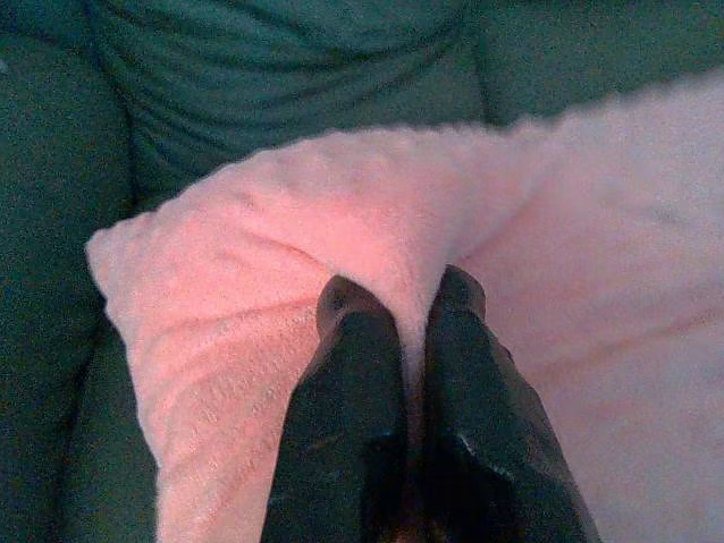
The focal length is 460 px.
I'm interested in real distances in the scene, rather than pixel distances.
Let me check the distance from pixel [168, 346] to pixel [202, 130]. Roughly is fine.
0.42 m

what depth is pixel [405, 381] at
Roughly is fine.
0.07 m

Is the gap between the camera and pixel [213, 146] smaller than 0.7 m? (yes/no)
Yes

